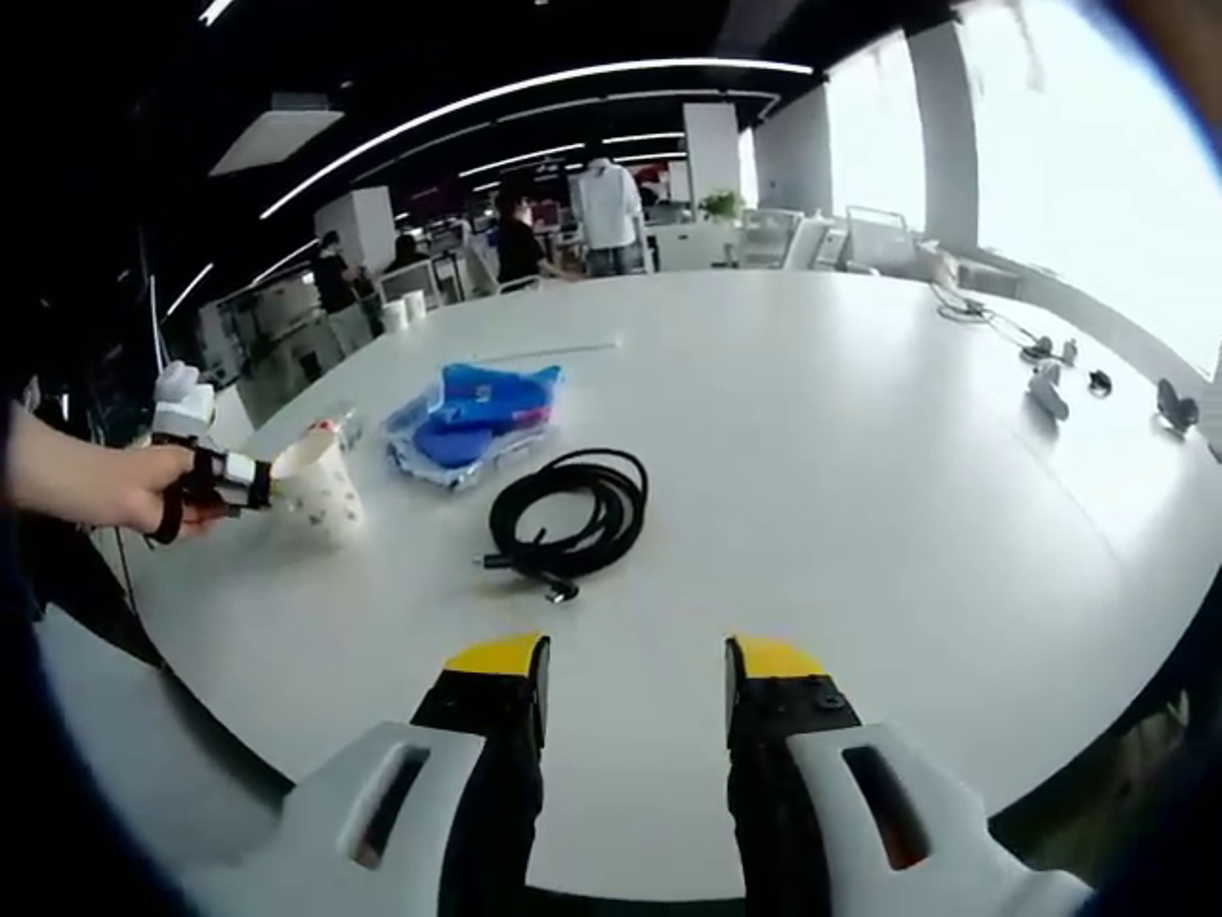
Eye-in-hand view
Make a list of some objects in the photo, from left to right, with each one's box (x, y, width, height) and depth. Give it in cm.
white office chair: [378, 260, 65, 49]; 236.3 cm
blue plastic package: [382, 363, 179, 126]; 37.0 cm
coiled black cable: [481, 449, 168, 153]; 25.5 cm
white shirt: [579, 159, 63, 91]; 224.7 cm
green potted plant: [699, 189, 44, 33]; 290.5 cm
white office chair: [737, 210, 67, 59]; 273.1 cm
white office chair: [781, 216, 53, 55]; 153.8 cm
white office chair: [846, 206, 72, 71]; 159.5 cm

